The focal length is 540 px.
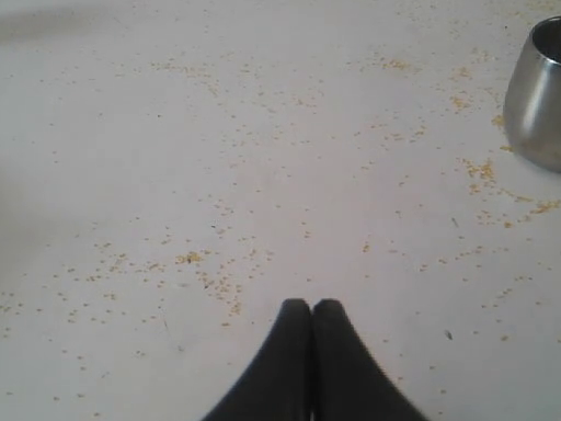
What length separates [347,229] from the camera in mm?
315

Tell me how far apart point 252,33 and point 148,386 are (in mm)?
350

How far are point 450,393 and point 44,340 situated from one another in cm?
19.8

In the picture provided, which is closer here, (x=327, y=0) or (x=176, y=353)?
(x=176, y=353)

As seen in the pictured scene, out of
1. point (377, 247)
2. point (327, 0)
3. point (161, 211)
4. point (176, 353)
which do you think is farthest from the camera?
point (327, 0)

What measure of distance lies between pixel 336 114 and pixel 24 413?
26.9 cm

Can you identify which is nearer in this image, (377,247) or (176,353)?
(176,353)

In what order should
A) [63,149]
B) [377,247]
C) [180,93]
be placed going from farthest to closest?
1. [180,93]
2. [63,149]
3. [377,247]

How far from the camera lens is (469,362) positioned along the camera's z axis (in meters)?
0.25

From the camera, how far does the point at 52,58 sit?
49.9cm

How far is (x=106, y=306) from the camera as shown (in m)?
0.29

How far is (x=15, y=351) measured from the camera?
0.906 ft

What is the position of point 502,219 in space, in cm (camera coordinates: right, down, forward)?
(12.9, 0.5, 31.1)

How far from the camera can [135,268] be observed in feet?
1.01

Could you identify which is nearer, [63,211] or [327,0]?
[63,211]

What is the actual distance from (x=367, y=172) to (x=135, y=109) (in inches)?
7.67

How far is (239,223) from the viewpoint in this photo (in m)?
0.33

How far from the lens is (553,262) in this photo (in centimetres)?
28.5

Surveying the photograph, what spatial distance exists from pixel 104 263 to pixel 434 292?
0.600 feet

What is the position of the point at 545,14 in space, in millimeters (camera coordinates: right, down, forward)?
(239, -177, 477)

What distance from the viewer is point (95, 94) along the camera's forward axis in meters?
0.45

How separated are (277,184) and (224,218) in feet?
0.14

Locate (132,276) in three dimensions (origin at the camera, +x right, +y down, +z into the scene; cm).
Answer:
(-8.2, 3.6, 30.4)
